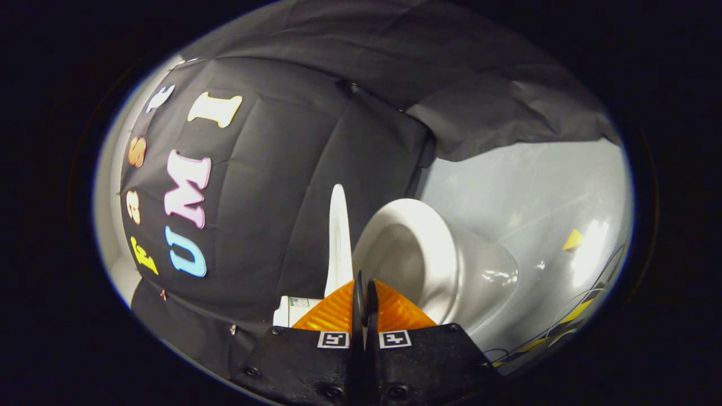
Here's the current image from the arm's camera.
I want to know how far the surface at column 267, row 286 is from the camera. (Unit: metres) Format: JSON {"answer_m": 0.773}
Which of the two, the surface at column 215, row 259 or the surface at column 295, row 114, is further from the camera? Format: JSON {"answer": "surface at column 215, row 259"}
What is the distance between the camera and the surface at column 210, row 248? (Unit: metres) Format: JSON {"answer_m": 0.636}
